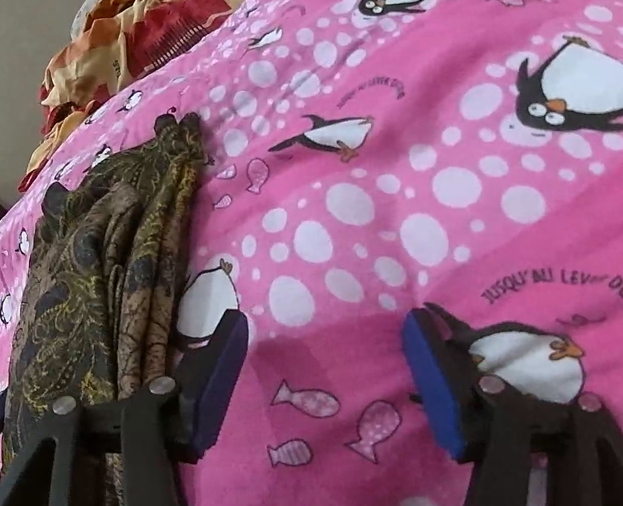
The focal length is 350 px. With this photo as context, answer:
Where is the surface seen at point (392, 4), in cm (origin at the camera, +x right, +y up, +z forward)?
(4.8, 14.9, 16.7)

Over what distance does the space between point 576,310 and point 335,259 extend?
8.8 centimetres

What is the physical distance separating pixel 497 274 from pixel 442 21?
0.14 metres

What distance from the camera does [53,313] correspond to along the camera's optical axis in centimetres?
16.3

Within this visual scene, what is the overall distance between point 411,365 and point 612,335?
5.8cm

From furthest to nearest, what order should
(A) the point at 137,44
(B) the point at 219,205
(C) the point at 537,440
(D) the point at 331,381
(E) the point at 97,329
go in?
(A) the point at 137,44, (B) the point at 219,205, (E) the point at 97,329, (D) the point at 331,381, (C) the point at 537,440

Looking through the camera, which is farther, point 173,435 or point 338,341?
point 338,341

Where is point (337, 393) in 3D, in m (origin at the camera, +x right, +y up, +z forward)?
(0.008, -0.044, 0.102)

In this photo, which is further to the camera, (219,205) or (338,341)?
(219,205)

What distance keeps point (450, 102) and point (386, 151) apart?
0.04 meters

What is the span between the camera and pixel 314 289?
0.13 m

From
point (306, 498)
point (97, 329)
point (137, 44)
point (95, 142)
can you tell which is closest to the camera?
point (306, 498)

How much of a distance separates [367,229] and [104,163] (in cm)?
21.9

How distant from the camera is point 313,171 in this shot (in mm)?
165

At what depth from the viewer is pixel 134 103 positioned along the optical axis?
1.201ft

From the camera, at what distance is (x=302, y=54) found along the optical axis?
0.652 ft

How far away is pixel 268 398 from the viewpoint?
110 mm

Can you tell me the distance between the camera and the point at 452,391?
71mm

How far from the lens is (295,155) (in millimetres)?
172

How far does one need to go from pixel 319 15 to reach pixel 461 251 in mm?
191

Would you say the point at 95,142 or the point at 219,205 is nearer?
the point at 219,205

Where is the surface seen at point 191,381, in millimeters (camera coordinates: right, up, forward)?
(-31, -33, 81)

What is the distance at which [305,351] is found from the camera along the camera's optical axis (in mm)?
117
